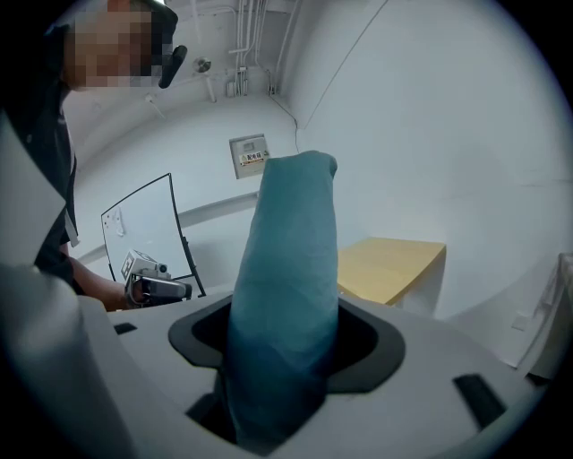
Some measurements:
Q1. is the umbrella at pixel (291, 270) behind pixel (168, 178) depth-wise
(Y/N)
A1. N

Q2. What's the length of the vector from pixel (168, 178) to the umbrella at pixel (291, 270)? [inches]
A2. roughly 54.9 in

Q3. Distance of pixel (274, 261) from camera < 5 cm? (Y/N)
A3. N

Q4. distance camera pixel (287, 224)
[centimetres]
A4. roughly 8.0 cm

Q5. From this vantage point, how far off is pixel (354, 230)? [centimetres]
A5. roughly 123.5 cm

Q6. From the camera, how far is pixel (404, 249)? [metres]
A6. roughly 0.616 m

